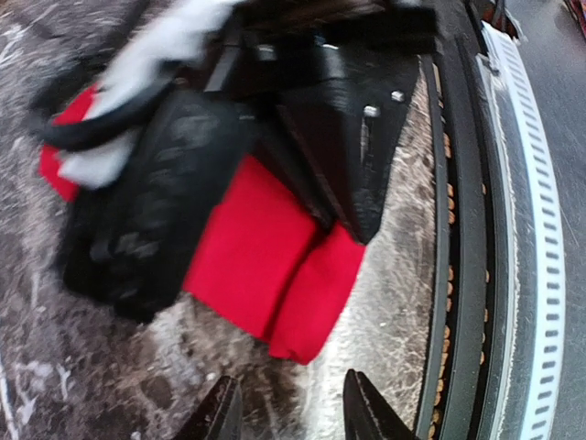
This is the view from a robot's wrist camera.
The point at column 81, row 290 closer than the point at column 448, row 71? Yes or no?
=> yes
In terms of distance to the camera, which is greater: the point at column 548, row 127 or the point at column 292, row 114?
=> point at column 548, row 127
Compute the depth of the point at column 359, row 195 in camera coordinates. [centimeters] Leave out the unit.
=> 11.0
In this image, which is closer: the point at column 308, row 177 or the point at column 453, row 245?
=> point at column 308, row 177
What's the distance between the point at column 448, row 71 and the point at column 548, row 127 (centimeters)? Leave out the unit.
=> 11.5
If you measured straight from the point at column 359, row 195 to the point at column 81, row 290 with a ruler, what would you get (centimeters)? Leave out the unit.
=> 9.2
